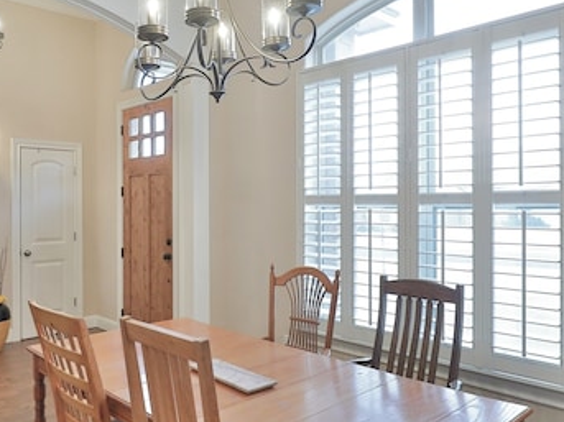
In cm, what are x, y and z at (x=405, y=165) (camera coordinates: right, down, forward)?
(66, -26, 299)

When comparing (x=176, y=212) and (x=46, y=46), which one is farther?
(x=46, y=46)

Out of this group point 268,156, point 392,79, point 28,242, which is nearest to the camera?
point 392,79

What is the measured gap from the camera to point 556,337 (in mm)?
2558

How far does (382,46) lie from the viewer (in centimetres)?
320

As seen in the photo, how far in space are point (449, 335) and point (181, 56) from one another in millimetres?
2761

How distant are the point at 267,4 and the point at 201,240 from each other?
237 centimetres

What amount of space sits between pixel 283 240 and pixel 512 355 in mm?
1527

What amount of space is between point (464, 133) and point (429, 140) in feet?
0.59

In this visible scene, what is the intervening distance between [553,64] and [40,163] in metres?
4.55

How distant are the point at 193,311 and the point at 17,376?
1.57 meters

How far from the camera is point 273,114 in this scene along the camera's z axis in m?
3.69

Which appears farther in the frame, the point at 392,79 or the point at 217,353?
the point at 392,79

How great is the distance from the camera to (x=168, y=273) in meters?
4.58

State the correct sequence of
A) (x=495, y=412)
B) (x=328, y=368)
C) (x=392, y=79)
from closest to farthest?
(x=495, y=412)
(x=328, y=368)
(x=392, y=79)

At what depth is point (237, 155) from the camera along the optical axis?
13.0 ft

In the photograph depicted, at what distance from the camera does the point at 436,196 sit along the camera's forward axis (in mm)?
2887

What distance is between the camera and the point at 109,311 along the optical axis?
5370mm

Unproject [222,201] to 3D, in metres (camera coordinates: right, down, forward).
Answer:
(-0.49, -0.08, 4.08)

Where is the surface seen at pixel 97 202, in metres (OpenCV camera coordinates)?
(-2.09, -0.09, 5.53)

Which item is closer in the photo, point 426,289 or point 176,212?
point 426,289

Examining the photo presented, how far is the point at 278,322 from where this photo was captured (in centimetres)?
373

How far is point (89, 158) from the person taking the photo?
553cm
